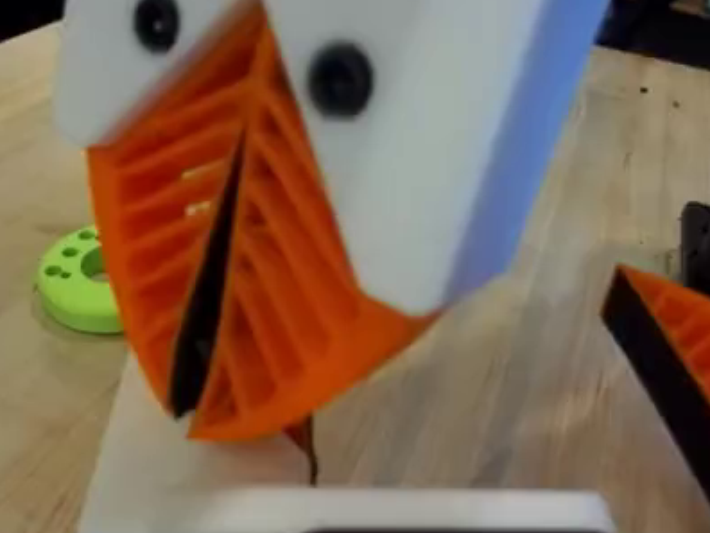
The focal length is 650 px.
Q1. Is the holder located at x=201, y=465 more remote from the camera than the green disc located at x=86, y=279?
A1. Nope

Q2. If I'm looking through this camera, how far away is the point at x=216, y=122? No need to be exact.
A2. 13 centimeters

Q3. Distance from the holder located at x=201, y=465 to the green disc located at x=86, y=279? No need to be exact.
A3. 27 centimeters

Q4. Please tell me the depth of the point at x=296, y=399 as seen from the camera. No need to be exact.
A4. 13 centimeters

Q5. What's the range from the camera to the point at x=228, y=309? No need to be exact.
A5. 13 centimeters

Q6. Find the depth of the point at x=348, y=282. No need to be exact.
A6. 12 centimeters

